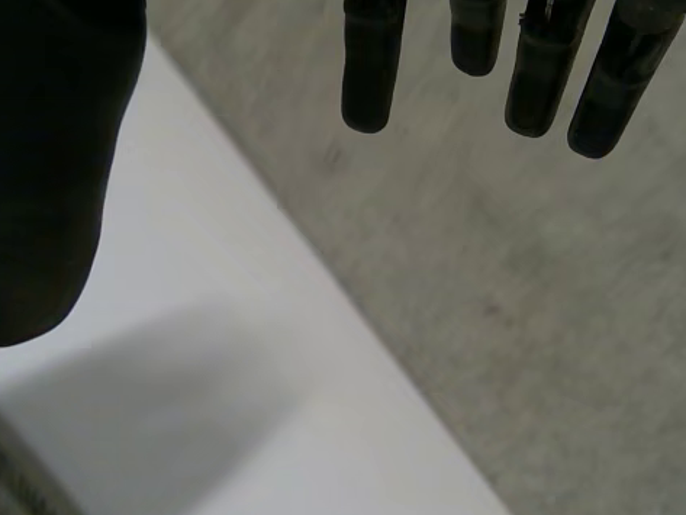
What depth would a depth sensor at the camera report for the spot at pixel (x=577, y=322)? I need it in m. Answer: 0.49 m
Which is farther from the spot the photo was taken from, the spot at pixel (x=582, y=311) or the spot at pixel (x=195, y=508)? Answer: the spot at pixel (x=582, y=311)
the depth at the spot at pixel (x=441, y=166)? I need it in m. Answer: 0.51 m
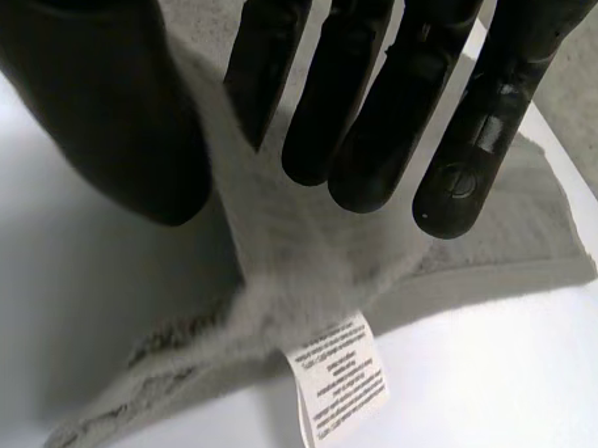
What depth would a depth sensor at the camera report for the spot at pixel (x=567, y=121)? I need it in m. Answer: 0.60 m
the depth at the spot at pixel (x=571, y=143)? I need it in m. Answer: 0.60 m
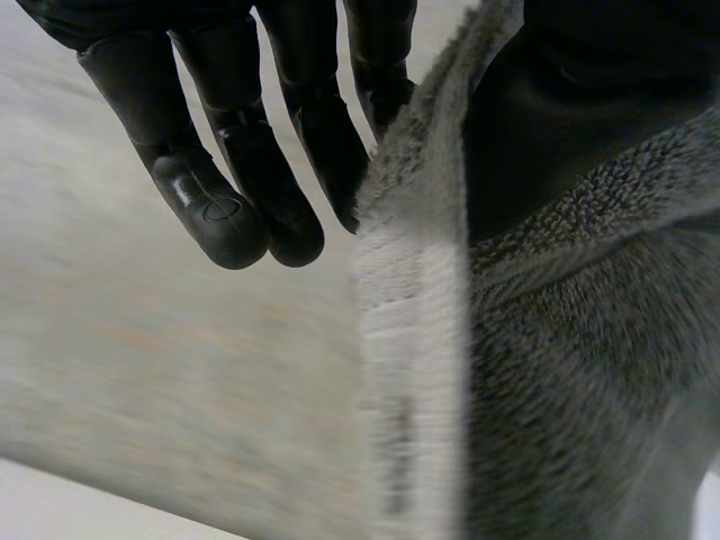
What depth would a depth sensor at the camera report for the spot at pixel (x=8, y=349)? I need it in m. Answer: 0.66 m
the depth at the spot at pixel (x=79, y=209)? I need it in m. Answer: 0.69 m
